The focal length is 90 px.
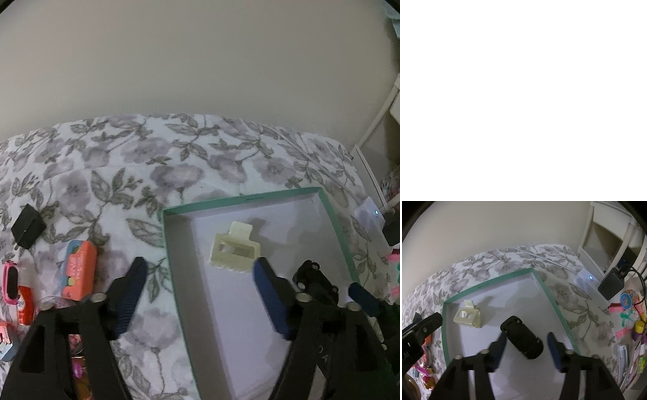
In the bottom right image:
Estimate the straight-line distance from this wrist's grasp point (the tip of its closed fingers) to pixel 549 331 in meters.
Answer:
0.06

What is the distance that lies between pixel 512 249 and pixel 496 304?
229mm

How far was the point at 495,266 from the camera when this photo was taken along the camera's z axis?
25.0 centimetres

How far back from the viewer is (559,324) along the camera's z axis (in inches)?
6.46

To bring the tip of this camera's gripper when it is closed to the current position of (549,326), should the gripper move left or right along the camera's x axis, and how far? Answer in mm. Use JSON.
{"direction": "right", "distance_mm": 42}

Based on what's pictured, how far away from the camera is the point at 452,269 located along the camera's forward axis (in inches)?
10.54

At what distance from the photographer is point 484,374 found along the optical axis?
0.164 ft

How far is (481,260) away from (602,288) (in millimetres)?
372

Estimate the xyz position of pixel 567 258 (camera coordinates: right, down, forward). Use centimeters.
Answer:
(14.3, -17.5, 27.3)

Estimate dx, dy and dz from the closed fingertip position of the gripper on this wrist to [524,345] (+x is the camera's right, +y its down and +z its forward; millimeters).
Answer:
(-3, 17, 1)

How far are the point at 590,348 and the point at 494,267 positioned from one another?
1.049 ft

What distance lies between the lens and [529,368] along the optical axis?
0.457 ft

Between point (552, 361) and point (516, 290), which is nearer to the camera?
point (552, 361)

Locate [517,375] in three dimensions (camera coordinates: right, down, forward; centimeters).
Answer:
(-1.5, 11.6, 13.3)

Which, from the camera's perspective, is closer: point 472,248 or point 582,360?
point 582,360

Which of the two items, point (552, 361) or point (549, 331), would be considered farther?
point (549, 331)

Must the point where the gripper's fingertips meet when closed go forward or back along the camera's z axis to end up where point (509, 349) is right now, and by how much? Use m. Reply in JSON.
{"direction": "forward", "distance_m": 0.025}

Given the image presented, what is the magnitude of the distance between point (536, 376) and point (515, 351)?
0.06m

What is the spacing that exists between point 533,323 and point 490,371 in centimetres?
12.2

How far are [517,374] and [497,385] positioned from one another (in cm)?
4.6

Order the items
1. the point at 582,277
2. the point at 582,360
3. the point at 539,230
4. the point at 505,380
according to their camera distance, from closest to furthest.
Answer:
the point at 582,360
the point at 505,380
the point at 582,277
the point at 539,230

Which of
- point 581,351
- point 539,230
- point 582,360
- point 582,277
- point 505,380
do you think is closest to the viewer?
point 582,360

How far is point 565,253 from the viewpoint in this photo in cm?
29.0

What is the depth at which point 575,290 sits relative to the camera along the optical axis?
0.21 meters

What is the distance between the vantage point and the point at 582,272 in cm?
20.2

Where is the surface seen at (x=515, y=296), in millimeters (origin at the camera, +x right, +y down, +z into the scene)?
(-23, -26, 201)

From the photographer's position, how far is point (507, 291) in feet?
0.68
